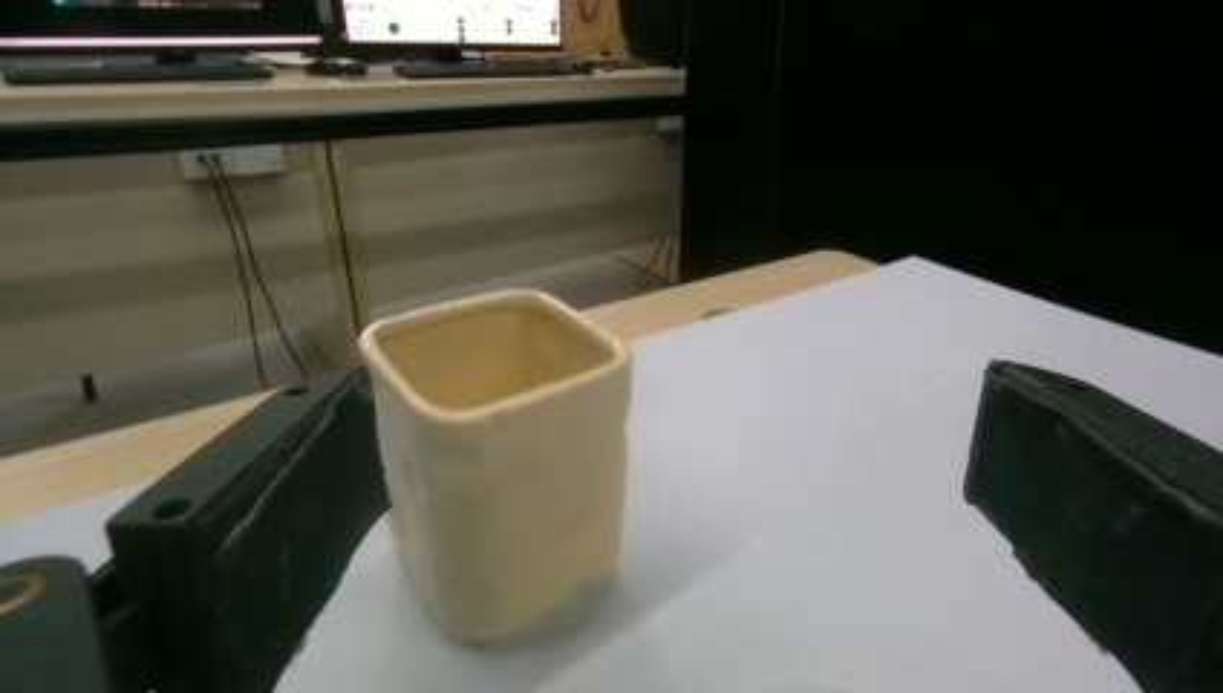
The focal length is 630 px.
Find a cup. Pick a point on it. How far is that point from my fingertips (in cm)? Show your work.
Where the fingertips would meet: pixel (665, 387), depth ≈ 11.4 cm
Cup: pixel (503, 373), depth ≈ 27.7 cm
Ahead = object depth - fingertip depth = 27.7 - 11.4 = 16.3 cm
Right of the fingertips ≈ -5.8 cm
Down from the fingertips ≈ 0.5 cm
Straight-line distance = √(ahead² + right² + down²) = √(16.3² + (-5.8)² + 0.5²) = 17.3 cm
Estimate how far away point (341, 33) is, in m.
1.513
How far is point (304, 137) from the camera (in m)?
0.915
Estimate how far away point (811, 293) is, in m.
0.566
